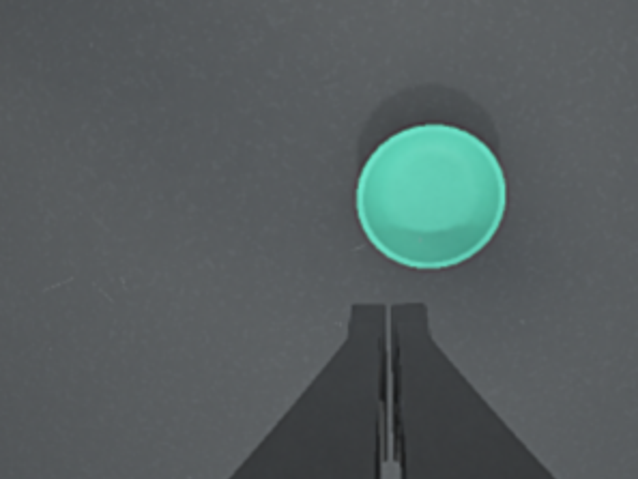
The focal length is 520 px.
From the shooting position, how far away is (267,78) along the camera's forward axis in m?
0.261

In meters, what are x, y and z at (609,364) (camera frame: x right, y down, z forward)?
(0.184, 0.092, 0.303)

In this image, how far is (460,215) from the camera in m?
0.271

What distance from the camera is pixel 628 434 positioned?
324 millimetres

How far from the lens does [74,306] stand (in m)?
0.326

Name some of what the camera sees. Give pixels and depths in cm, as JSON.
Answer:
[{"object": "bowl", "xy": [430, 196], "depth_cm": 26.9}]

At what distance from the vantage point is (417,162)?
0.865 feet

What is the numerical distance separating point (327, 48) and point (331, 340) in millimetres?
168

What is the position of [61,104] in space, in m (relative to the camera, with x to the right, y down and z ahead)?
(-0.156, -0.071, 0.279)

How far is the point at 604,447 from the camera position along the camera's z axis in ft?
1.081

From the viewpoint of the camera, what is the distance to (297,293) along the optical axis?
0.302 metres

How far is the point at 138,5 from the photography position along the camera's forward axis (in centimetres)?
25.4
